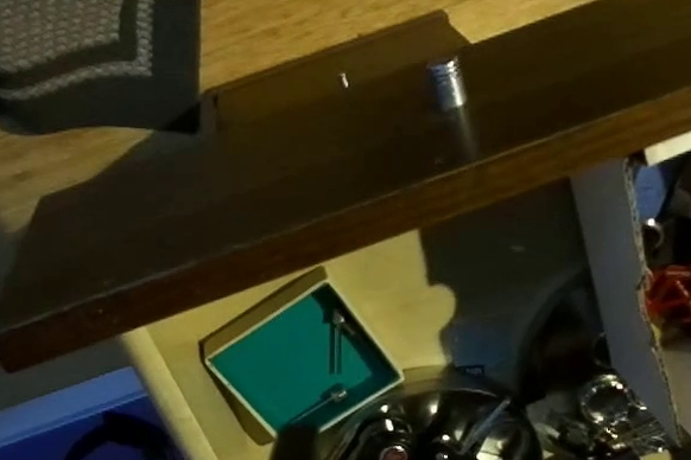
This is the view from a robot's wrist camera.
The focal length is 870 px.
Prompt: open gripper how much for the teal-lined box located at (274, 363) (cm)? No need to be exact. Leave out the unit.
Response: 8

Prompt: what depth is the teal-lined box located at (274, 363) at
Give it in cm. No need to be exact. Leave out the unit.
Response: 43

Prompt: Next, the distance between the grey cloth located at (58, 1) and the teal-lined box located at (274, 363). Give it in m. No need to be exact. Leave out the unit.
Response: 0.92

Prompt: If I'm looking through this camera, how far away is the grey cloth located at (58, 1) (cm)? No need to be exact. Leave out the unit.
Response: 114

